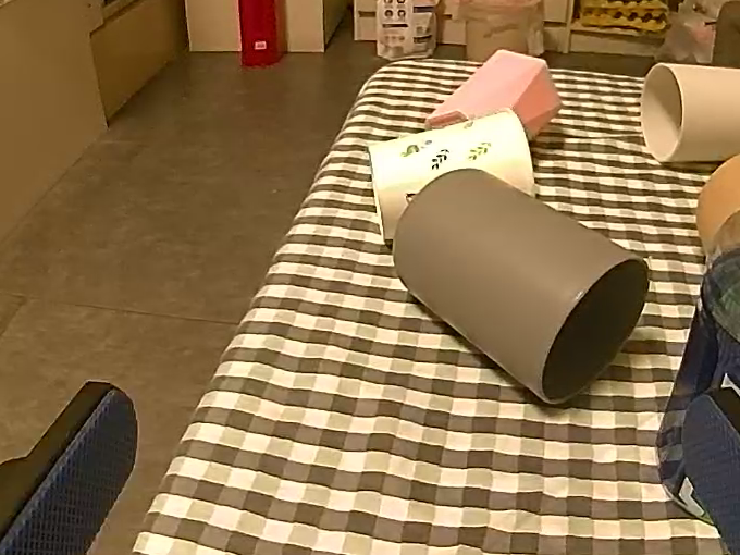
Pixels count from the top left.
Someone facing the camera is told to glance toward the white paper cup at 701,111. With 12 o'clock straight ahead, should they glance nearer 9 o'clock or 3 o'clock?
9 o'clock
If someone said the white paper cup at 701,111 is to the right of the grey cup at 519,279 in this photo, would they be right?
yes
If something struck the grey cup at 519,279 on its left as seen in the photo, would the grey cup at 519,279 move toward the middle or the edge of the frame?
the edge
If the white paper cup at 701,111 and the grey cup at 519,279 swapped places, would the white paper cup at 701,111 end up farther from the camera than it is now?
no
